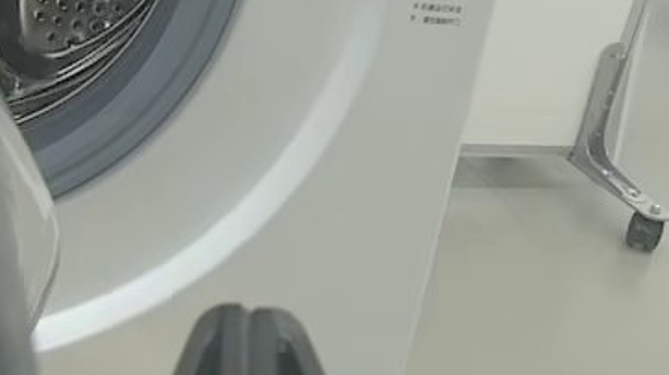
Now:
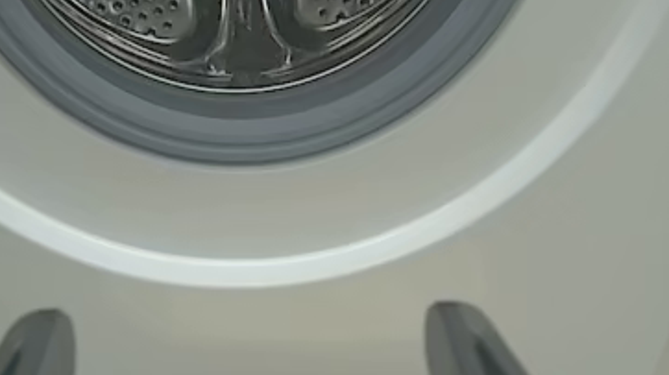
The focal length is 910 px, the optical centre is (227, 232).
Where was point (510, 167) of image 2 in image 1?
[224, 222]
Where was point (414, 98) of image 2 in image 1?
[114, 153]
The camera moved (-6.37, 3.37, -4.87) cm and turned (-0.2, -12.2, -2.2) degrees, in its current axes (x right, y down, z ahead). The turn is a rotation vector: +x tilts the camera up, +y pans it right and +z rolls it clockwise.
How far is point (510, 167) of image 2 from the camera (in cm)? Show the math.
In image 1: (224, 222)
Lens distortion: small
With the camera's turn undone = (224, 222) rotated by (0.2, 12.2, 2.2) degrees = (421, 222)
Parallax in x = 421 − 510 = -89 px
Pixels from centre = 421 − 227 = 194 px
Depth = (focal length × move right − pixels from centre × move ahead) / parallax = (910 × (-6.37) − 194 × (-4.87)) / (-89) = (-5796.7 − (-944.78)) / (-89) = -4851.92 / (-89) = 54.5 cm
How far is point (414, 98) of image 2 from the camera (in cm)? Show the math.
In image 1: (114, 153)
Lens distortion: small
With the camera's turn undone = (114, 153) rotated by (0.2, 12.2, 2.2) degrees = (312, 150)
Parallax in x = 312 − 414 = -102 px
Pixels from centre = 312 − 227 = 85 px
Depth = (focal length × move right − pixels from centre × move ahead) / parallax = (910 × (-6.37) − 85 × (-4.87)) / (-102) = (-5796.7 − (-413.95)) / (-102) = -5382.75 / (-102) = 52.8 cm
